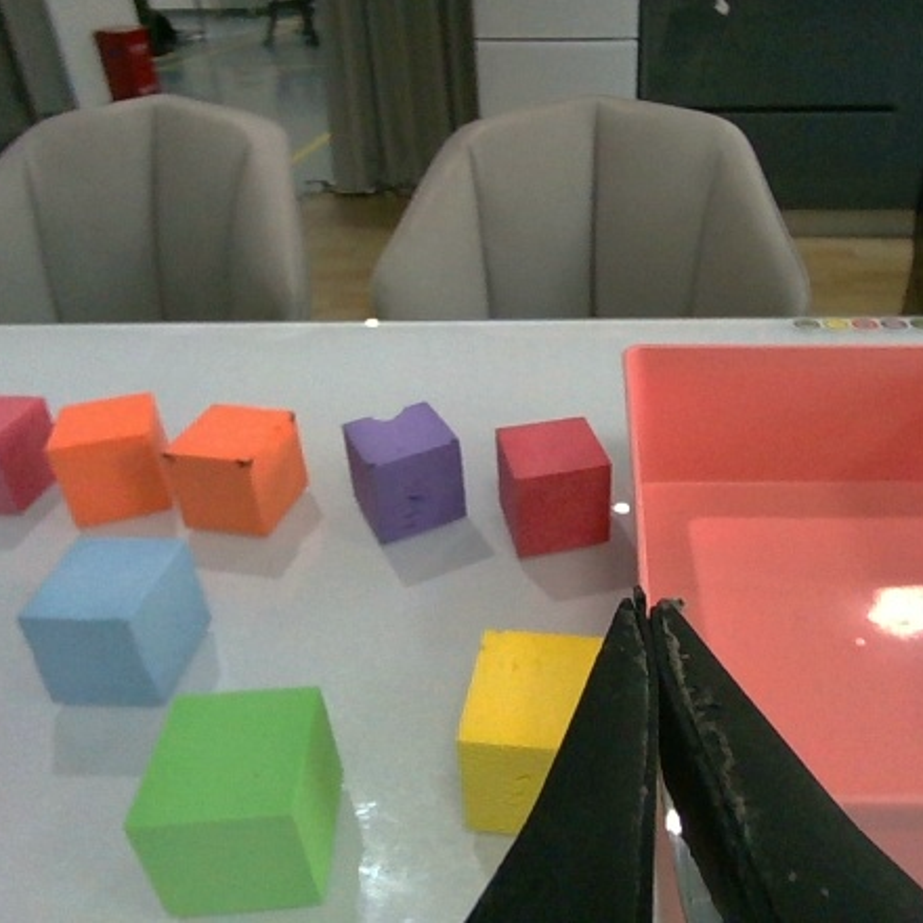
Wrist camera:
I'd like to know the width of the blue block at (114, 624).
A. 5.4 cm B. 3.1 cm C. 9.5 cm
C. 9.5 cm

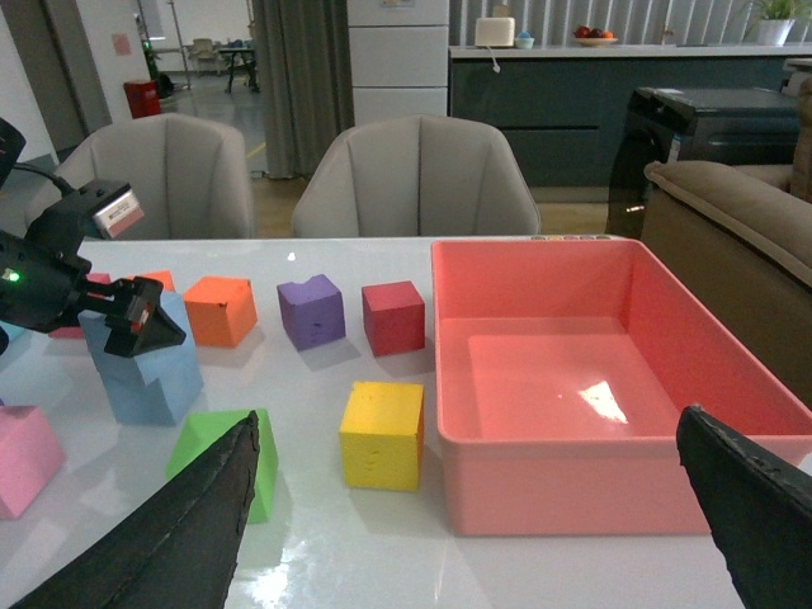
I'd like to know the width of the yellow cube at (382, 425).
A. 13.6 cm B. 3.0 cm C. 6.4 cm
C. 6.4 cm

